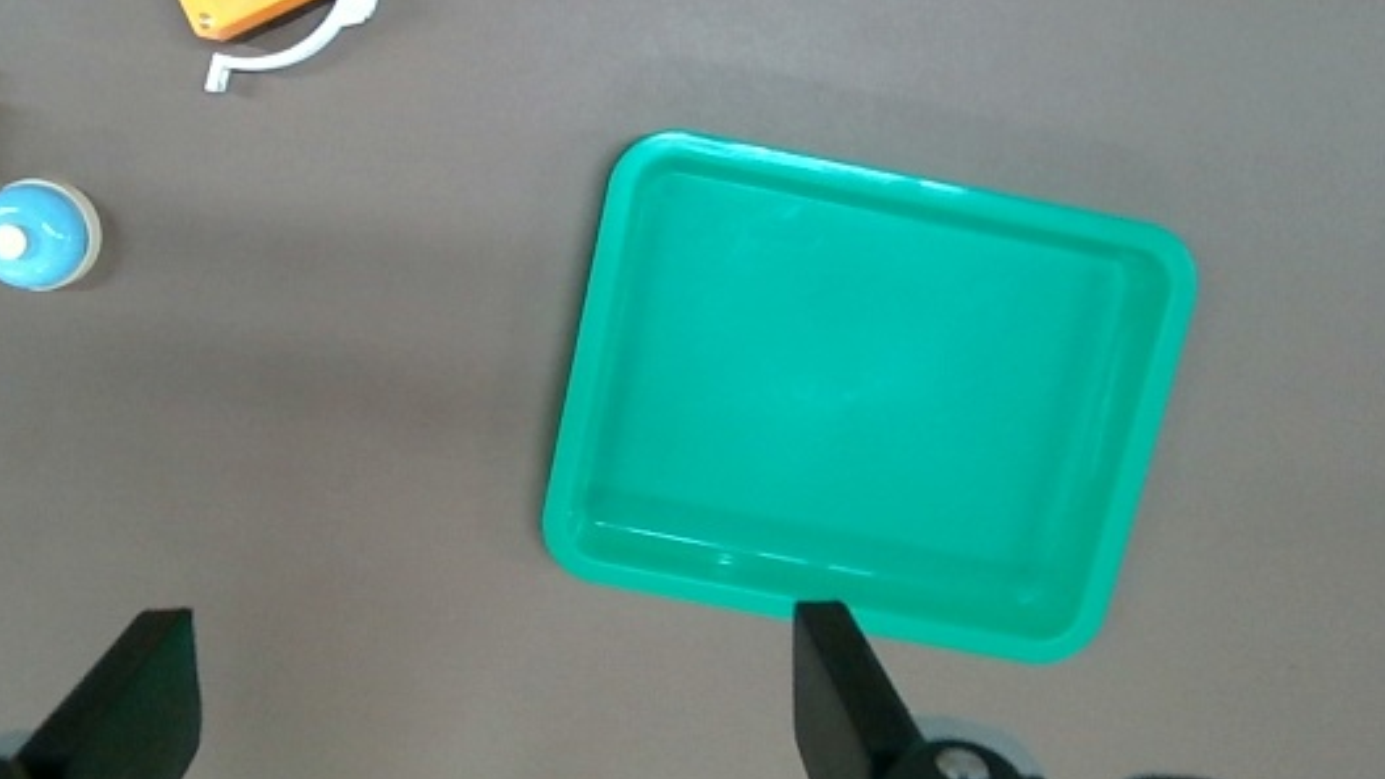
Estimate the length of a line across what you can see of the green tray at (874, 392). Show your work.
True size ≈ 32.7 cm
Edge pixels: (578, 345), (1147, 456)
Size in the image = √((1147 - 578)² + (456 - 345)²) = 580 px
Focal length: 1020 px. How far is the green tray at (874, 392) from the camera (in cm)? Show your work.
Distance from the camera = focal length · true size / size in the image = 1020 · 32.7 / 580 = 57.5 cm
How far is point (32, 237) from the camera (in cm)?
55.1
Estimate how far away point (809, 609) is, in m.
0.144
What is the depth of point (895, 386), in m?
0.589
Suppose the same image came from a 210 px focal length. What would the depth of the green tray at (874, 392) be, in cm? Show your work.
Distance from the camera = focal length · true size / size in the image = 210 · 32.7 / 580 = 11.8 cm
